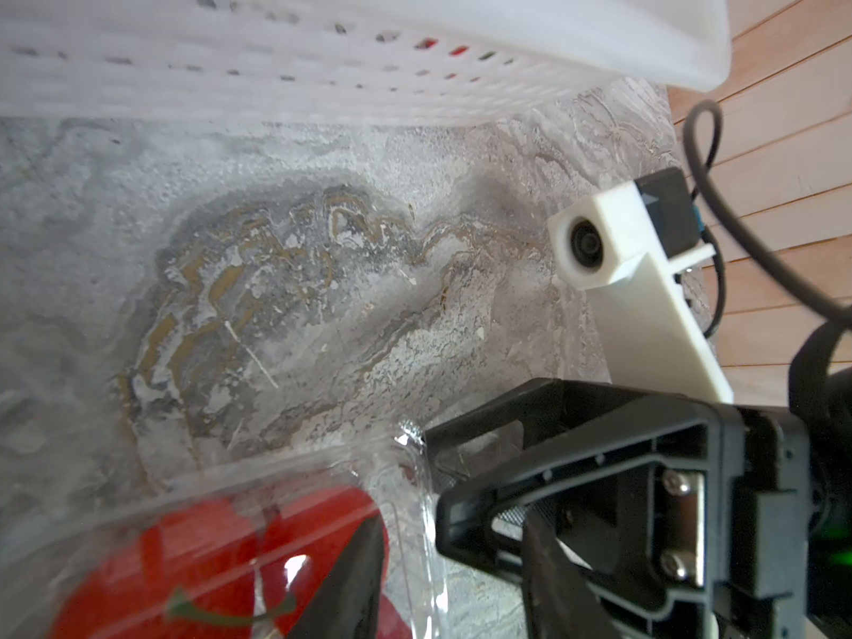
the white basket at (457, 67) along-axis offset from the jaw tips	2.2 inches
Up/down to aim the jaws at the white basket at (457, 67) (camera frame)	Up
